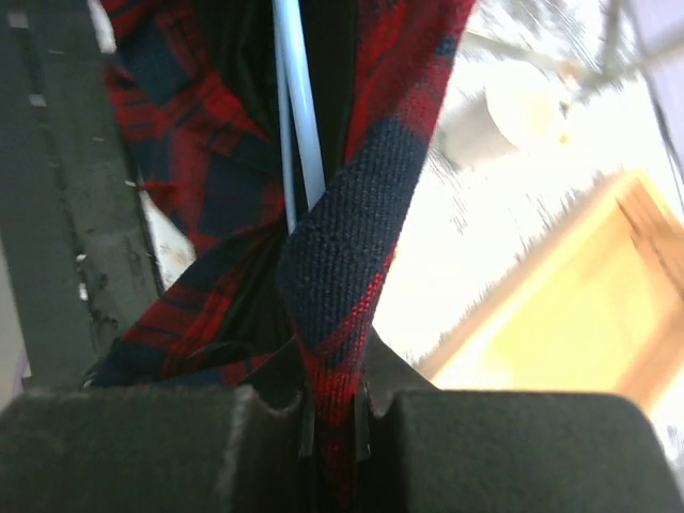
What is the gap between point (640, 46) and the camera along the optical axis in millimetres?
621

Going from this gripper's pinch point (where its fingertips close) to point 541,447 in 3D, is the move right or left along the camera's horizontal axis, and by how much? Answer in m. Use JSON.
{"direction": "right", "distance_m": 0.016}

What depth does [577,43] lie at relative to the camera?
1.895 feet

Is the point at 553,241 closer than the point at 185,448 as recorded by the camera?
No

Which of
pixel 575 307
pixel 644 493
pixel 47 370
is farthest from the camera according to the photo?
pixel 575 307

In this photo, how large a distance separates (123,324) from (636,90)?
73.5cm

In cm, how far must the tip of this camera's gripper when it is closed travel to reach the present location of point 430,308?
34.8

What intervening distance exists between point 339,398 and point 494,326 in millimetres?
397

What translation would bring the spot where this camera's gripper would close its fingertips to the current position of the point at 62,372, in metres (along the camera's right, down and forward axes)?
(-0.251, 0.081, 0.225)

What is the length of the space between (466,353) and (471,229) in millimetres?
155

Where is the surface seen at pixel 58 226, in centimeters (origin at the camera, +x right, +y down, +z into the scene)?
(-26.2, -3.3, 38.3)

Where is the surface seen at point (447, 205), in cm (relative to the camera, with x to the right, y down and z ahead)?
(12.4, -6.6, 49.7)

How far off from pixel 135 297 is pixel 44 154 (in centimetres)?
15.6

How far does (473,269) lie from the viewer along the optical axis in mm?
500

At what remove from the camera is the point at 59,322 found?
37.7 cm

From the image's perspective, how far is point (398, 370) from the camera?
87 millimetres

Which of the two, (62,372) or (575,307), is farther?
(575,307)

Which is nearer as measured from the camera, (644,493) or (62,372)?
(644,493)

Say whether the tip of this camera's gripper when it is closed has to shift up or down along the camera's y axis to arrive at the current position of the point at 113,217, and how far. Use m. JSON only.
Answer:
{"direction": "up", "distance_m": 0.061}

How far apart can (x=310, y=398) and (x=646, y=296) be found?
2.132 feet

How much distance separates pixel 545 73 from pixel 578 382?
1.332 feet

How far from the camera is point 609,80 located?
1.570ft

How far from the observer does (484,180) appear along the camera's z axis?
515 mm

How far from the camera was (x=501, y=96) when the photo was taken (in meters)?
0.40

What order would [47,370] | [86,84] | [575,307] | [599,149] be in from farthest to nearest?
[599,149], [575,307], [86,84], [47,370]

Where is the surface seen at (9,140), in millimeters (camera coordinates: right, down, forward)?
(-303, -110, 377)

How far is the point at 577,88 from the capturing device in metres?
0.52
